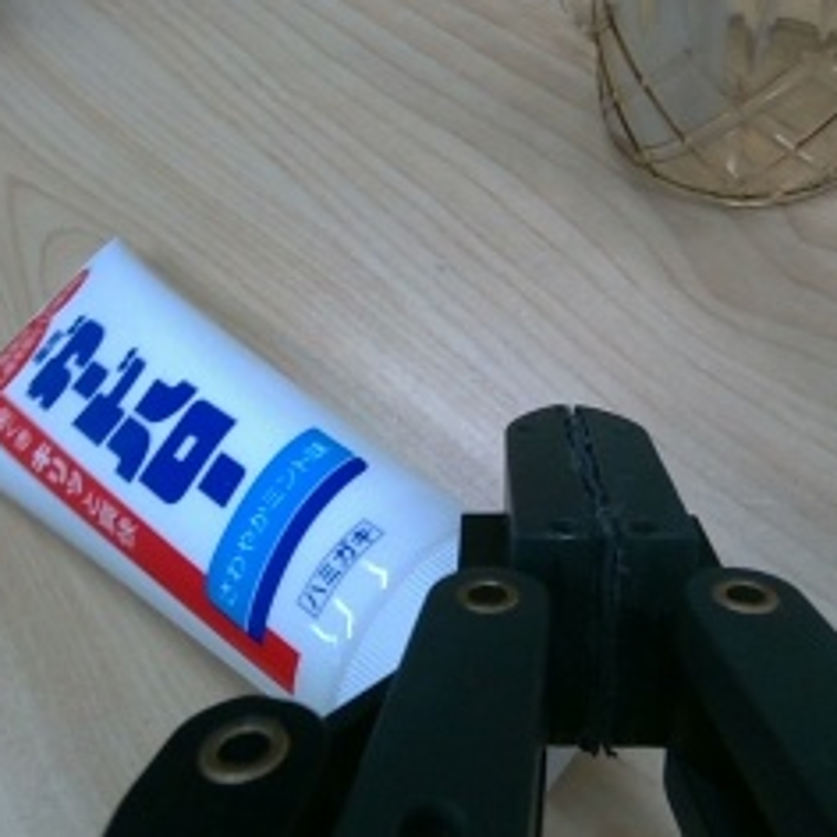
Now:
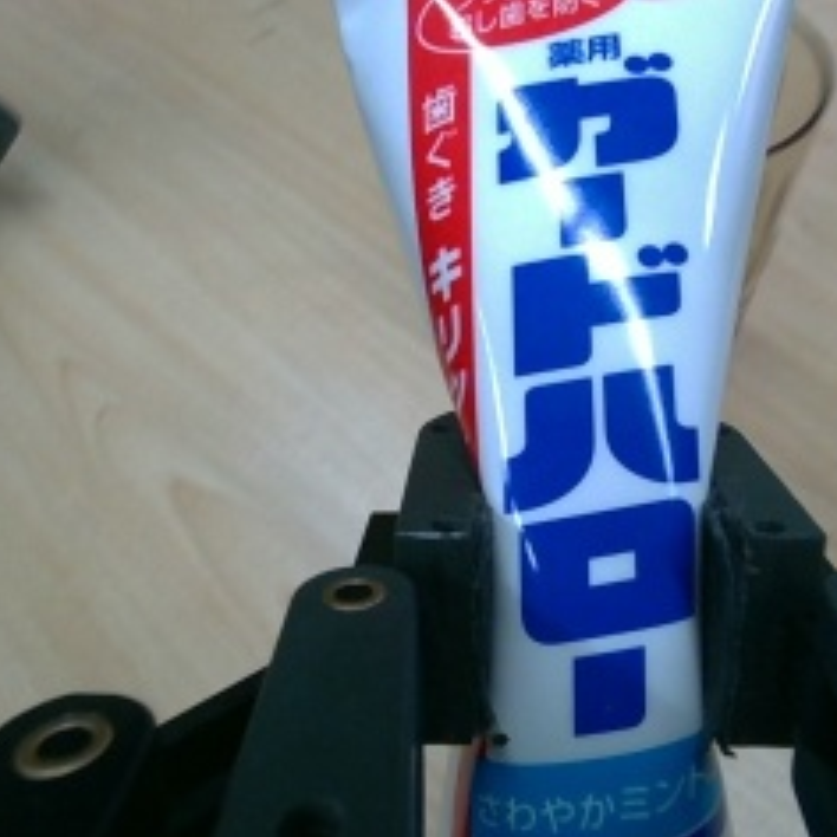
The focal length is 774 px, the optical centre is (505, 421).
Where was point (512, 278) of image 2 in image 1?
out of view
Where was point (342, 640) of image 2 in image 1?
on the gripper
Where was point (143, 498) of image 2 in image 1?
hidden
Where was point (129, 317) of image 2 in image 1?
[95, 128]
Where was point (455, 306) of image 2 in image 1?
moved
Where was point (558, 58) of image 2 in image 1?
out of view
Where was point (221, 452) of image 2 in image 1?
[188, 279]
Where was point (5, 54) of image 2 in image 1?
out of view
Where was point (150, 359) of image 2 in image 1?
[114, 175]
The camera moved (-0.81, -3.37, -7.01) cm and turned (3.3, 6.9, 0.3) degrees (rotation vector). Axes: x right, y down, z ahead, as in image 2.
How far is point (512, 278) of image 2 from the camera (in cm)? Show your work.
Match in image 1: out of view, so can't triangulate
Depth by eye ~ 8.0 cm
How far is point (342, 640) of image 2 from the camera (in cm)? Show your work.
Match in image 1: it moves with the camera, so can't triangulate
Depth by eye ~ 6.3 cm
